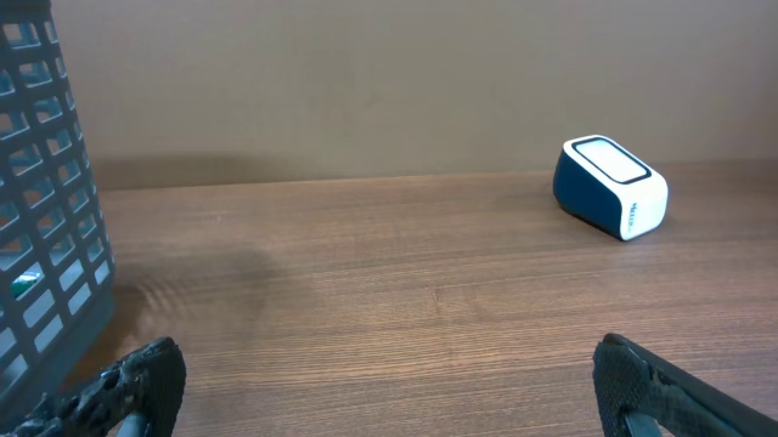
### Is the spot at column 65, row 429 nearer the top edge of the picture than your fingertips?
No.

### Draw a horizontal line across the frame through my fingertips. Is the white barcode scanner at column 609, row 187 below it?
No.

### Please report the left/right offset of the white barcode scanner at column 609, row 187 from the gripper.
My estimate is 9.9 in right.

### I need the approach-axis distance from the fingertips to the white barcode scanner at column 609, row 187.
The white barcode scanner at column 609, row 187 is 13.8 in ahead.

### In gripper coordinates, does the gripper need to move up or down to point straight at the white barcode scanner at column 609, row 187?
Move the gripper down.

